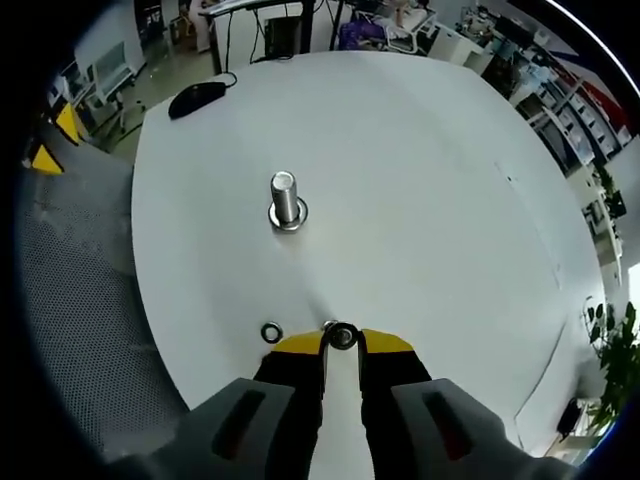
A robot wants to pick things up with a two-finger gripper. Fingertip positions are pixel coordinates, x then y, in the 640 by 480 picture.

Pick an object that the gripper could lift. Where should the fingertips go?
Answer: [[262, 206], [310, 199]]

